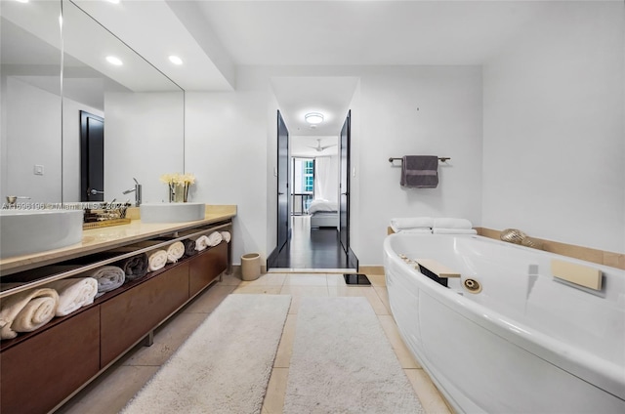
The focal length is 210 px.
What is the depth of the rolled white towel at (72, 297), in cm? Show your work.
Edges: (55, 315), (96, 281)
Real size ≈ 21.4 cm
Size in the image = sqrt((96 - 55)^2 + (315 - 281)^2) = 53 px
Depth = focal length * real size / size in the image = 210 * 21.4 / 53 = 84.8 cm
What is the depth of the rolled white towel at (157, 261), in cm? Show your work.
Edges: (157, 250), (157, 270)
Real size ≈ 12.3 cm
Size in the image = 270 - 250 = 20 px
Depth = focal length * real size / size in the image = 210 * 12.3 / 20 = 129.2 cm
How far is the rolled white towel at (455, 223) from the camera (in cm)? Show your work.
Edges: (433, 223), (472, 224)
Real size ≈ 38.5 cm
Size in the image = sqrt((472 - 433)^2 + (224 - 223)^2) = 39 px
Depth = focal length * real size / size in the image = 210 * 38.5 / 39 = 207.3 cm
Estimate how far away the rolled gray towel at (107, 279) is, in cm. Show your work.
Edges: (122, 268), (96, 296)
Real size ≈ 17.9 cm
Size in the image = sqrt((122 - 96)^2 + (296 - 268)^2) = 38 px
Depth = focal length * real size / size in the image = 210 * 17.9 / 38 = 98.9 cm
